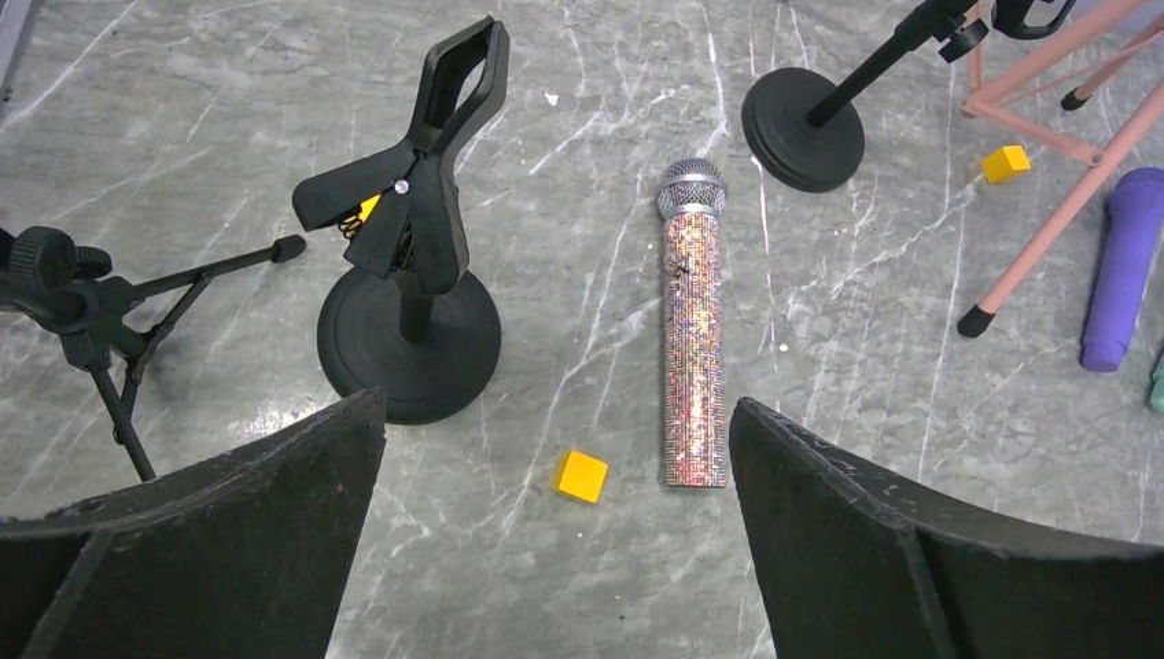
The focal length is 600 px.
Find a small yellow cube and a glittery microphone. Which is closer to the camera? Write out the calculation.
Small yellow cube: pixel (579, 474), depth ≈ 35.6 cm
Glittery microphone: pixel (692, 191), depth ≈ 40.8 cm
Comparison: 35.6 < 40.8
Closer to the camera: small yellow cube
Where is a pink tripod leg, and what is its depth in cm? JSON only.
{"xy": [976, 321], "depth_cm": 49.2}
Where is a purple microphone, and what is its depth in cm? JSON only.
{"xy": [1133, 192], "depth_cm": 57.9}
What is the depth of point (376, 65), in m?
0.42
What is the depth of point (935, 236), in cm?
52.9
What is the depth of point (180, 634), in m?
0.07
